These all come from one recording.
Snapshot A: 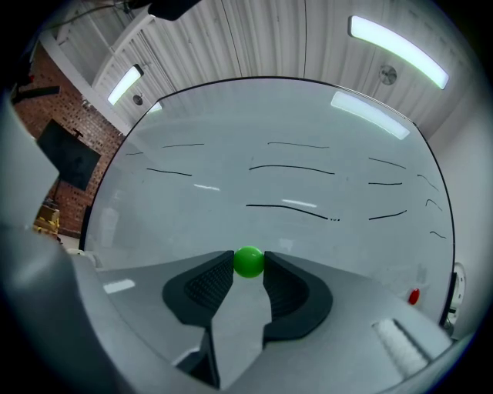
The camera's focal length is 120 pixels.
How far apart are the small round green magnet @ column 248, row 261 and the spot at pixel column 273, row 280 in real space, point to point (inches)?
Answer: Around 1.1 inches
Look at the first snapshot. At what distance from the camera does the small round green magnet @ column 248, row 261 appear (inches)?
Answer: Around 4.0 inches
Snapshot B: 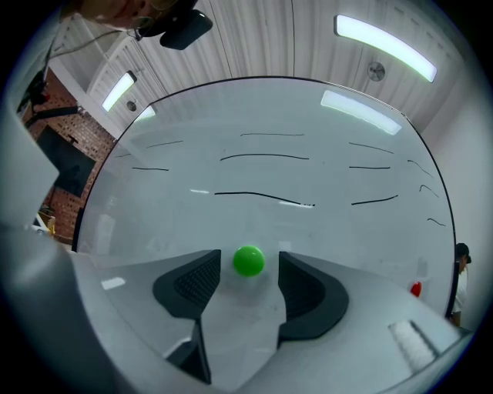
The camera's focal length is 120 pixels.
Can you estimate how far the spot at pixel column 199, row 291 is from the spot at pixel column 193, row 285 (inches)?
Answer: Around 0.4 inches
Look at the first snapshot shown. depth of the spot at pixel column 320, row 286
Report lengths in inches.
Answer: Around 1.9 inches
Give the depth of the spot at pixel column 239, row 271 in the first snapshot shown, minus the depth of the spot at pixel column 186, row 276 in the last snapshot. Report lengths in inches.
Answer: 2.0 inches
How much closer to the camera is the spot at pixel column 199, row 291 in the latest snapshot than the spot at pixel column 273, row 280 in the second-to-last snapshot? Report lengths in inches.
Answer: 1.0 inches
